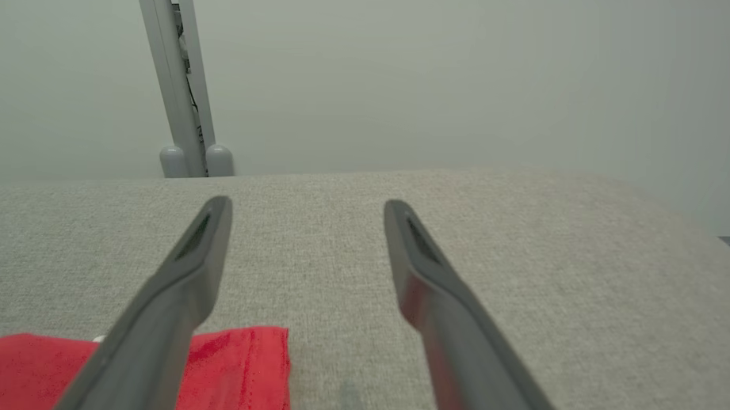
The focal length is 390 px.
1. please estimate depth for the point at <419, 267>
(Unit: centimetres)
8.6 centimetres, roughly.
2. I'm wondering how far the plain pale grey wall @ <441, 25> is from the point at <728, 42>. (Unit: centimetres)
It's about 37.8 centimetres.
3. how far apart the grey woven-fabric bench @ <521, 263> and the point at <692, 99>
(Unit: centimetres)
Just about 54.0 centimetres.
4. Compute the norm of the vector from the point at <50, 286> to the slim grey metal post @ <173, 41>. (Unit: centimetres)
Estimated: 39.6 centimetres.
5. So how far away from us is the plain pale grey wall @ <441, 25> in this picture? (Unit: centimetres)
About 49.1 centimetres.
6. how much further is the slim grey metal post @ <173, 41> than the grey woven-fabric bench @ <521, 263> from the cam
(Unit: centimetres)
Around 23.9 centimetres, I think.
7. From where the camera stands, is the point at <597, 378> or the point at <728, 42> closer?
That would be the point at <597, 378>.
